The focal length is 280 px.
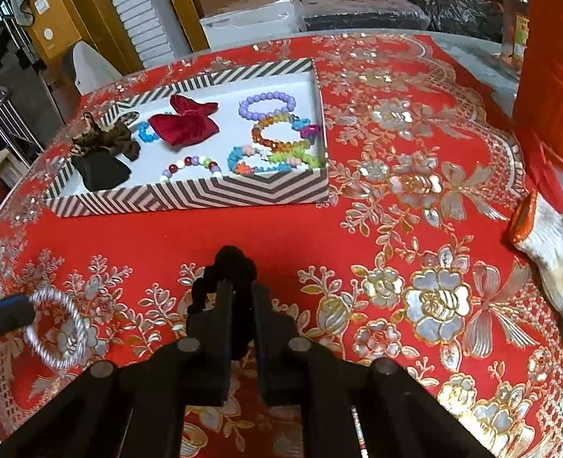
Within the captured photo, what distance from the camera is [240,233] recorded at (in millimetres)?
217

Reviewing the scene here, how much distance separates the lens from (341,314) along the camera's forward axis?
0.545 ft

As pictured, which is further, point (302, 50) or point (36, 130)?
point (36, 130)

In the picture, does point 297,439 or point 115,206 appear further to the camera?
point 115,206

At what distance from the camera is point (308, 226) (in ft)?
0.690

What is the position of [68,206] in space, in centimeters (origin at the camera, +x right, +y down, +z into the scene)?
(-24.1, -2.4, 25.0)

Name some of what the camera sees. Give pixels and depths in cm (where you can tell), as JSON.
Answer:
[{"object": "desk", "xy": [387, 225], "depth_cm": 19.8}, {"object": "black beaded bracelet", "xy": [225, 271]}]

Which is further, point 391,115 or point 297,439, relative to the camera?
point 391,115

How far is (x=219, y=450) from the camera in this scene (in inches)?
4.84

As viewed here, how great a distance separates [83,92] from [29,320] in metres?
1.282

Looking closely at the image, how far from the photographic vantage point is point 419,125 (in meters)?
0.260

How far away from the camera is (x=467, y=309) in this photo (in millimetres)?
149

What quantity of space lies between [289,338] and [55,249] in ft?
1.006

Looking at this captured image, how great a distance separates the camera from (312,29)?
546mm

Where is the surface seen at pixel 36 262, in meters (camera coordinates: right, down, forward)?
(-0.291, 0.045, 0.239)

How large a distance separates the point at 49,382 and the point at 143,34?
1318 mm

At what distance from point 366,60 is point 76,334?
51.8 cm

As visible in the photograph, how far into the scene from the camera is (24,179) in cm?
39.7
